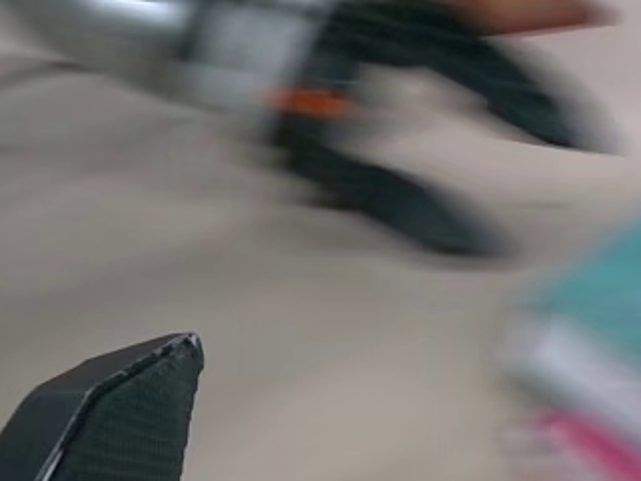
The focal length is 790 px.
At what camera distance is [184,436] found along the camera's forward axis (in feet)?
0.323

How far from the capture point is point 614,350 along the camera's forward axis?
233 mm

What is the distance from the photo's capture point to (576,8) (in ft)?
1.719

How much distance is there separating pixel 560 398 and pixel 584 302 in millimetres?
33

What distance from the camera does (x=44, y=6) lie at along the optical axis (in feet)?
0.917

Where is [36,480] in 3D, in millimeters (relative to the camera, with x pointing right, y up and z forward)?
(-23, -20, 66)

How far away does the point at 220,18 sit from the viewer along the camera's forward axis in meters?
0.281

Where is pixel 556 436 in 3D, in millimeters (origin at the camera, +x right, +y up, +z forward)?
(76, -64, 244)

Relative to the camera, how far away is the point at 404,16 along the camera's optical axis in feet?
0.937

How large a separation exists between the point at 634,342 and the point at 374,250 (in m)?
0.111

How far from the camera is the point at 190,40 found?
283mm

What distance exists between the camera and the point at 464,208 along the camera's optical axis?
0.330 m

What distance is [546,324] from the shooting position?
249 mm

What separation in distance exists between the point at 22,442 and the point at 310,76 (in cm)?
22.4

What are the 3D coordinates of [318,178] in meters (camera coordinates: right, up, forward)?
(0.000, 0.024, 0.309)

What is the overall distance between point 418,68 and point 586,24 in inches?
10.91
